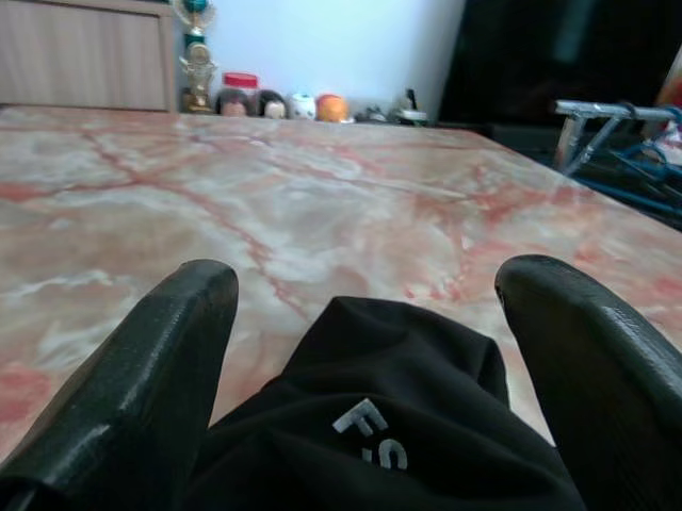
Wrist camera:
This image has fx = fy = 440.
1. The garment at (394, 405) — depth? Round it.
16 cm
2. Please tell me the depth of point (201, 29) as seen from the camera. Round it.
119 cm
3. Give me the range from the camera to point (257, 406). Round it.
18 cm
4. i need the depth for point (268, 358)
Round it.
26 cm
5. From where this photo was taken, how far away is point (94, 300)? Round it.
28 cm
